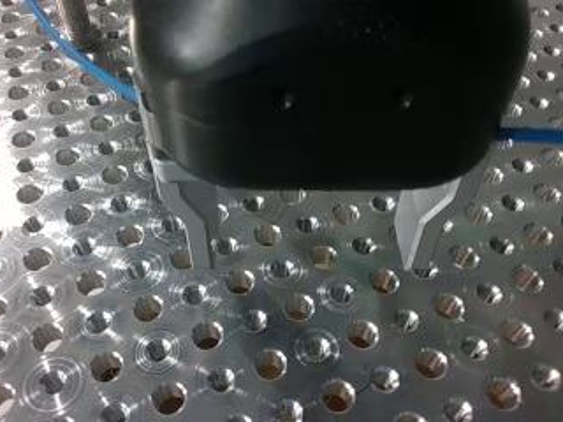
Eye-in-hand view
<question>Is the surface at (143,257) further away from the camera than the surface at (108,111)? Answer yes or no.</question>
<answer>No</answer>
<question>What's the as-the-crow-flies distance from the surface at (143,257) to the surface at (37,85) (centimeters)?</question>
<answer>Around 10.1 centimetres</answer>
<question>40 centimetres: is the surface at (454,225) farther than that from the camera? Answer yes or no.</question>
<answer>No</answer>
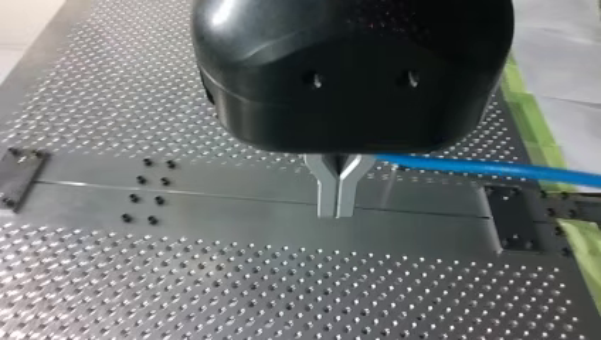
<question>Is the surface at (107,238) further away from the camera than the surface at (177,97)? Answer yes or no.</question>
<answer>No</answer>
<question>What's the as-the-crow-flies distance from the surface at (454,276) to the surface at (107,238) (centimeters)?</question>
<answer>Around 39.8 centimetres</answer>
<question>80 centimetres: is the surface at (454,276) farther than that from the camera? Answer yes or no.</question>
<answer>No</answer>
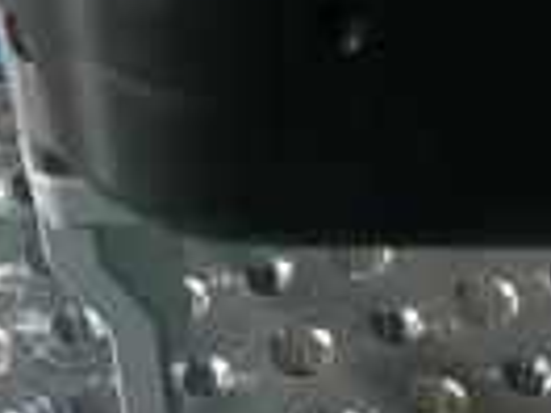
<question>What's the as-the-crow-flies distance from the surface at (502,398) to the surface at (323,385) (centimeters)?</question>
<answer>Around 2.5 centimetres</answer>
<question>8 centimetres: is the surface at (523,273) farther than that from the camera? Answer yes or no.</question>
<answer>Yes</answer>
